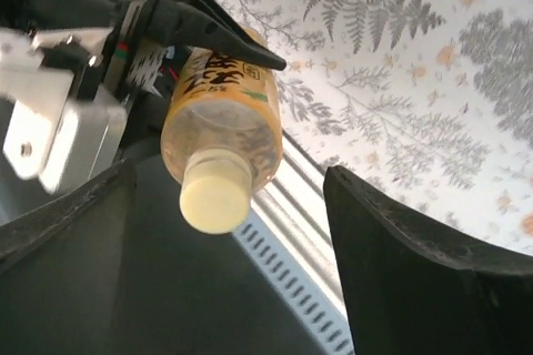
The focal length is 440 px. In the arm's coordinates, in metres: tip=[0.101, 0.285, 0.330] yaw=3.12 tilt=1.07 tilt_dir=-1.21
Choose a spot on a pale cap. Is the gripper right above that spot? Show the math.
Pale cap: pixel (212, 196)
Where the gripper would land: (422, 160)
Gap right in the image ≈ -0.024 m
Gap up in the image ≈ -0.012 m
Image right, in the arm's axes = (cos(yaw), sin(yaw)) = (cos(3.12), sin(3.12)) = (-1.000, 0.022)
Image up, in the arm's axes = (-sin(yaw), cos(yaw)) = (-0.022, -1.000)
Move = gap right × image right + gap up × image up = -0.024 × (-1.000, 0.022) + (-0.012) × (-0.022, -1.000) = (0.024, 0.011) m
New position = tip + move = (0.101, 0.285) + (0.024, 0.011) = (0.125, 0.296) m
Length of the move = √(0.024² + 0.011²) = 0.026 m
Lined up (within 0.02 m)? 0.026 ≥ 0.02, so no
